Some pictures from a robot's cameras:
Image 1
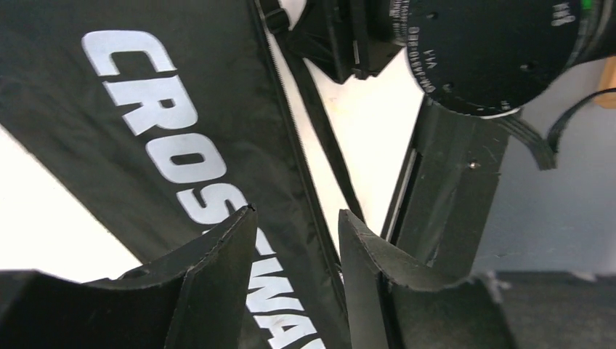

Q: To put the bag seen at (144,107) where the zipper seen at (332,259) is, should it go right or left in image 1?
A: right
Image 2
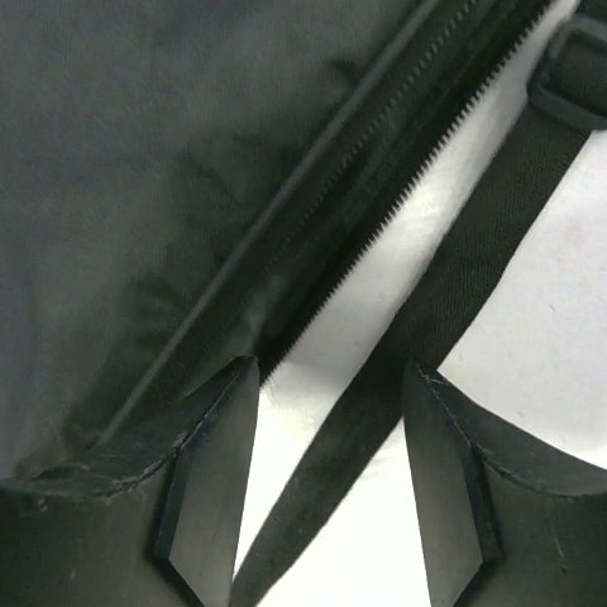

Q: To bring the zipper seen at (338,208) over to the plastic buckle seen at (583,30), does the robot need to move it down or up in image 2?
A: up
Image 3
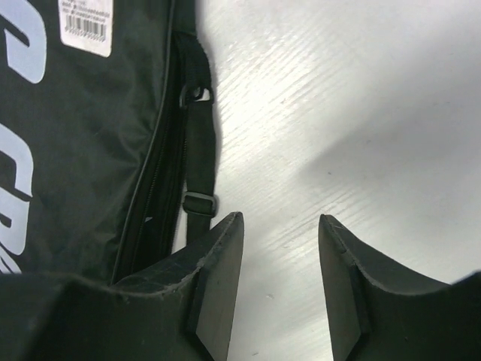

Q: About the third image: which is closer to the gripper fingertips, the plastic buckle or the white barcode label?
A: plastic buckle
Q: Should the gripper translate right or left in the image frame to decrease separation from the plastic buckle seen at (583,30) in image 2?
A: right
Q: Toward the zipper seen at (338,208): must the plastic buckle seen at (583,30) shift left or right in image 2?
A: left
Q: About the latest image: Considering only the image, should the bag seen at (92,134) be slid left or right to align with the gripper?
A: right
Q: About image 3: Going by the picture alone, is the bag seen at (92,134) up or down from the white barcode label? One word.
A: down
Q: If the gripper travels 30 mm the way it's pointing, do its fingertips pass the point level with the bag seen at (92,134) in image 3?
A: No
